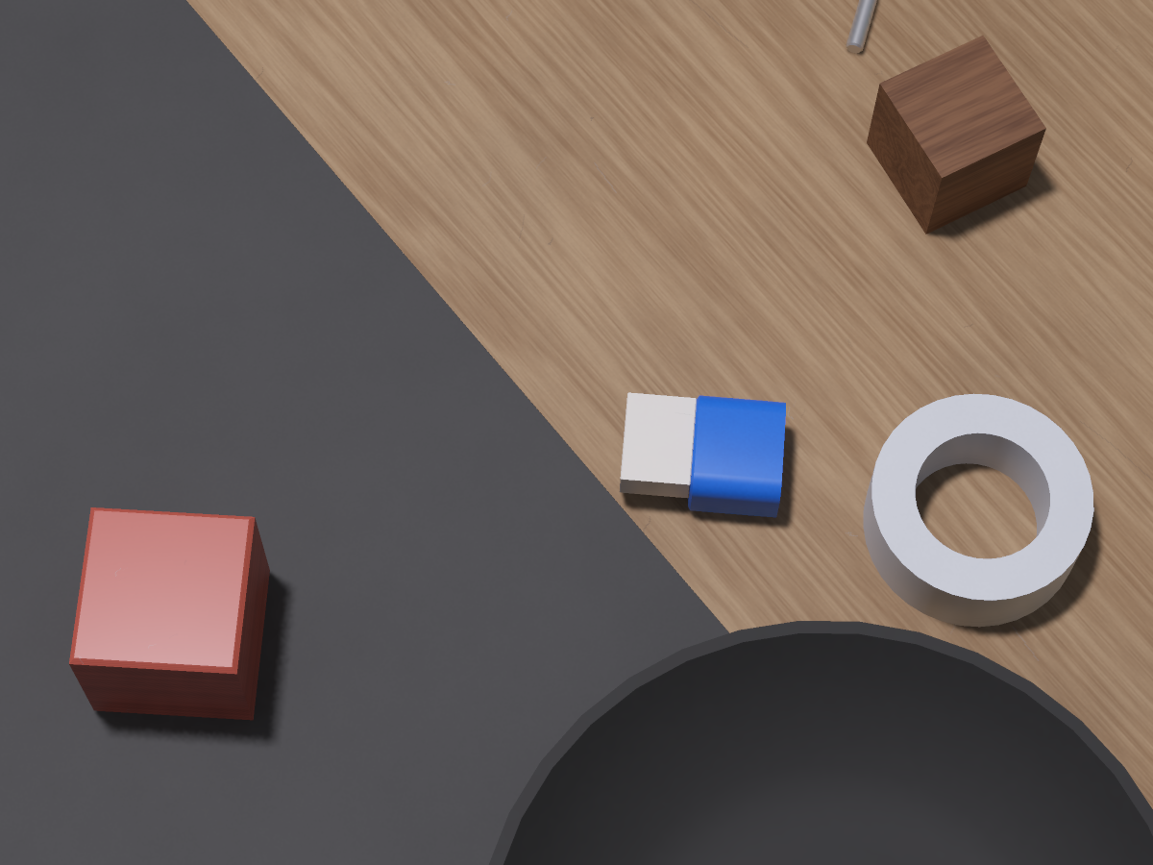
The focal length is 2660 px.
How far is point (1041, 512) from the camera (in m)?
0.640
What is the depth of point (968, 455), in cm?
64.7
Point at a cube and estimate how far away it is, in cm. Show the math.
Pixel: (954, 134)
Edge pixels: (883, 168), (1027, 99)
Span in pixels = sqrt((1027 - 883)^2 + (168 - 99)^2) = 160 px
Actual span ≈ 4.2 cm
Distance from the camera = focal length * actual span / span in pixels = 2660 * 4.2 / 160 = 69.8 cm
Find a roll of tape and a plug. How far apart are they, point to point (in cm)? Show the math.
Roll of tape: at (1004, 450), depth ≈ 63.9 cm
Plug: at (705, 452), depth ≈ 63.3 cm
Gap in the image plane ≈ 7.2 cm
Depth gap = 63.9 - 63.3 = 0.6 cm
Straight-line distance = sqrt(gap in the image plane^2 + depth gap^2) = sqrt(7.2^2 + 0.6^2) = 7.2 cm
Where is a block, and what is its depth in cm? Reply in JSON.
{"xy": [171, 613], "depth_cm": 59.5}
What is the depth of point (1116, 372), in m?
0.662
